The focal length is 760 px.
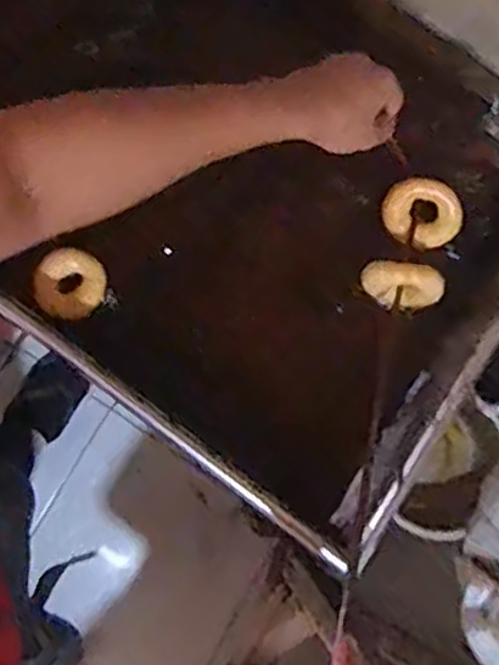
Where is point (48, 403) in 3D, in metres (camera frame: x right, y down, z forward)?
(-0.380, 0.126, 1.460)

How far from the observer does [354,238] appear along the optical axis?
0.808 m

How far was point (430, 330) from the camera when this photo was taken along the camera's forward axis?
32.20 inches

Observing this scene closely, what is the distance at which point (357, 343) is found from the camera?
82.5 centimetres

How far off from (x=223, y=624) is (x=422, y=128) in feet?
3.402

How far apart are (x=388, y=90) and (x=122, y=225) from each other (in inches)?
11.97

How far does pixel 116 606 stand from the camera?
4.999ft

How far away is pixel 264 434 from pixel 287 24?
1.459ft

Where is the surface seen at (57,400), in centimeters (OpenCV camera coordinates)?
(-36.2, 12.1, 146.3)

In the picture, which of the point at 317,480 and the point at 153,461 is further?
the point at 153,461

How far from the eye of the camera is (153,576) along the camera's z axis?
1.529 metres

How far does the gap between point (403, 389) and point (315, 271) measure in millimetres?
142

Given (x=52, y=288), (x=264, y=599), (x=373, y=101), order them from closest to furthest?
(x=373, y=101) → (x=52, y=288) → (x=264, y=599)

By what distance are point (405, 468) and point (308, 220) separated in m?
0.250

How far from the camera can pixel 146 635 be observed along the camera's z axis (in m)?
1.519

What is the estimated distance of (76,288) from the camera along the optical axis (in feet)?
2.472

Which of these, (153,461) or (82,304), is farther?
(153,461)

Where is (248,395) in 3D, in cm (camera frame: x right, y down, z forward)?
(-0.3, 5.9, 83.1)

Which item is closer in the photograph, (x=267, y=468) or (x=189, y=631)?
(x=267, y=468)

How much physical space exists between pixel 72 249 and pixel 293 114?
288mm

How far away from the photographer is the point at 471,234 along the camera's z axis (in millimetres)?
827

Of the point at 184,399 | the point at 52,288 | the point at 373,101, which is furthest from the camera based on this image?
the point at 184,399

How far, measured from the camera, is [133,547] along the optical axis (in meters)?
1.530
